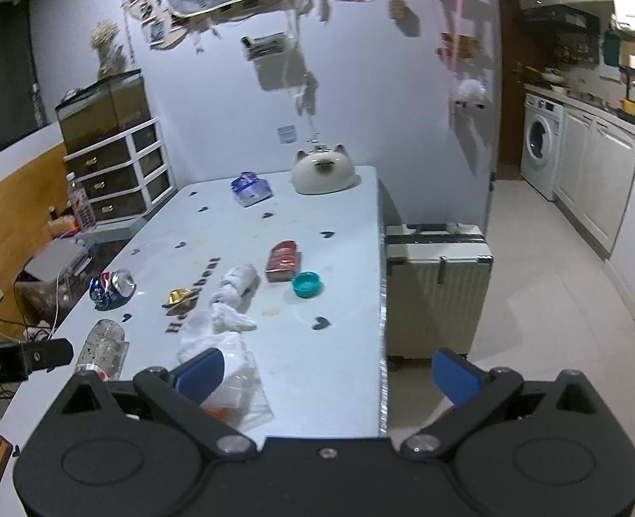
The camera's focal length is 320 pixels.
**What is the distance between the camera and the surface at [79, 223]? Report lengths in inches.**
37.3in.

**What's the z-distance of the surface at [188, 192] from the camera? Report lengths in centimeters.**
107.1cm.

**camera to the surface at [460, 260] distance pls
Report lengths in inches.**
35.2in.

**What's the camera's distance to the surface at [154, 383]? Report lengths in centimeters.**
7.7cm.

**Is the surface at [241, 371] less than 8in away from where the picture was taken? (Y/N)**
N.

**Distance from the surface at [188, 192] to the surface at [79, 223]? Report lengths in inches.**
17.5in.

